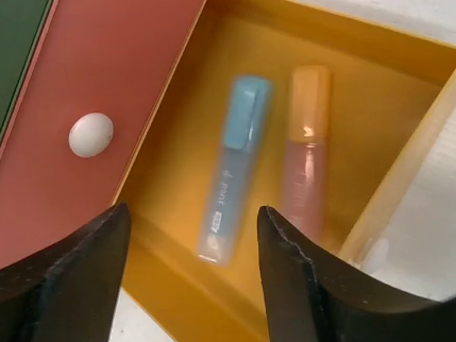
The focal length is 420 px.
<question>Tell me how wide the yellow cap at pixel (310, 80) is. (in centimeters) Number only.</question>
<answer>2.2</answer>
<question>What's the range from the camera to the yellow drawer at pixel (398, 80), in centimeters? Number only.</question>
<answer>21.6</answer>
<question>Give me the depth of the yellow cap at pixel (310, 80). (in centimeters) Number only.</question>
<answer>22.7</answer>
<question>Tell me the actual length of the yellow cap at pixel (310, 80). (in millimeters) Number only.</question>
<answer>42</answer>
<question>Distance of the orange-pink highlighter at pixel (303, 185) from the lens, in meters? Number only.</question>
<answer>0.229</answer>
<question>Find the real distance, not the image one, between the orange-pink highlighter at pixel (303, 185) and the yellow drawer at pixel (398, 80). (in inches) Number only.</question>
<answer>2.9</answer>
